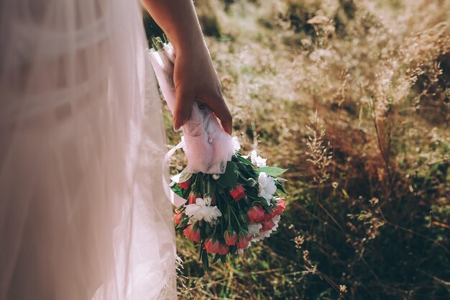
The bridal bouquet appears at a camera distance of 1040 millimeters.
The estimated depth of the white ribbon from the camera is 1128 millimeters.
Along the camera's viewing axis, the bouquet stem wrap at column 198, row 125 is 1000 millimeters out.
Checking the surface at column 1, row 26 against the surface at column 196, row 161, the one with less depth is the surface at column 1, row 26.
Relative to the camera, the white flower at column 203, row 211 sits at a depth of 1042 millimeters.
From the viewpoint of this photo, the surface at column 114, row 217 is 964 millimeters away.
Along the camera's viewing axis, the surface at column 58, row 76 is 824 millimeters out.
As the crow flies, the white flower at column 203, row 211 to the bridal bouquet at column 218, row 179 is 54 millimeters.
